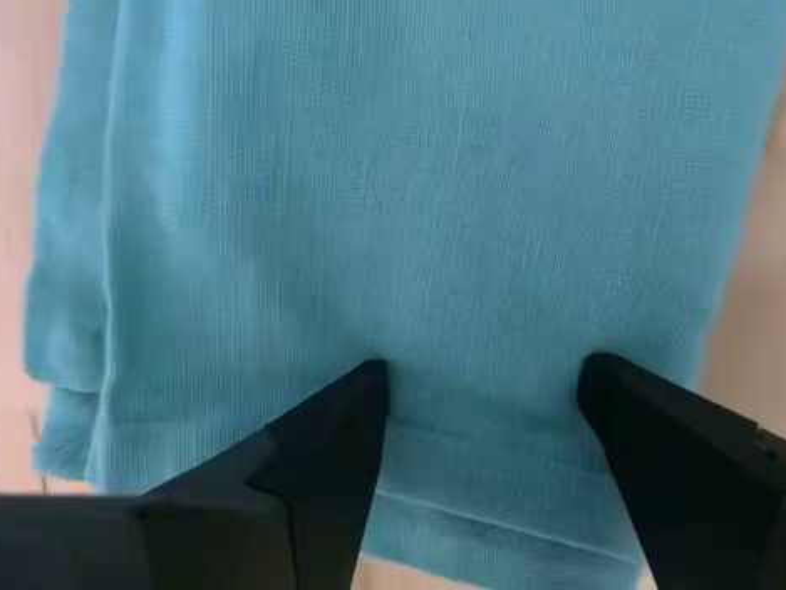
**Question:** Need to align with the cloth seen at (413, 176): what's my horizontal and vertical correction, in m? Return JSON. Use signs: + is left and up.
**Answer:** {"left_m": 0.017, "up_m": 0.041}

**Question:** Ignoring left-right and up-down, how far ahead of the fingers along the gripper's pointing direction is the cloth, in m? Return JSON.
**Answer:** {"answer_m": 0.007}

